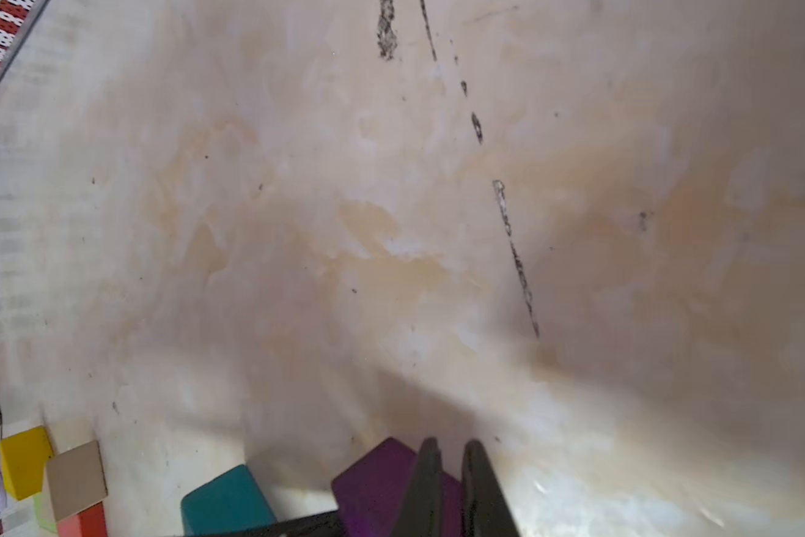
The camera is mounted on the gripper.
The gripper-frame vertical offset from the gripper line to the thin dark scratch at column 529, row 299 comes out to 21 millimeters up.
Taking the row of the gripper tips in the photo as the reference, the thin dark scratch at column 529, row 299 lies above it.
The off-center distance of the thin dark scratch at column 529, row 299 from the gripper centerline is 24 millimeters to the right.
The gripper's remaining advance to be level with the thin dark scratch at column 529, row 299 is 33 millimeters.
